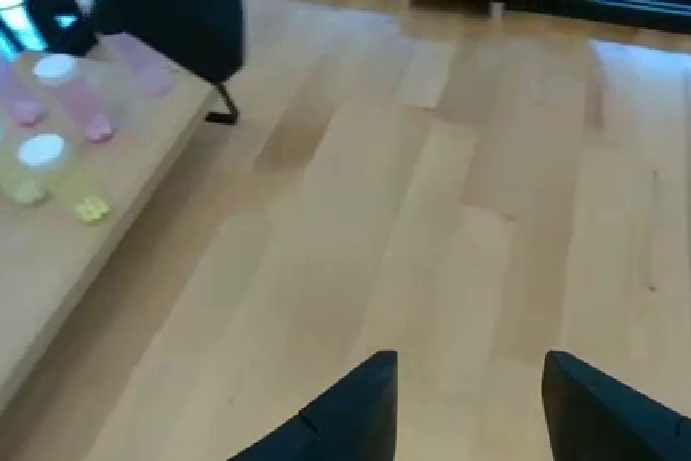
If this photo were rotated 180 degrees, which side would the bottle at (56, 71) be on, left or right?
Right
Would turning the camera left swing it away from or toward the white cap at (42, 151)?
Toward
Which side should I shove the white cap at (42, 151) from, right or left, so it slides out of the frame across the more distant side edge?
Left
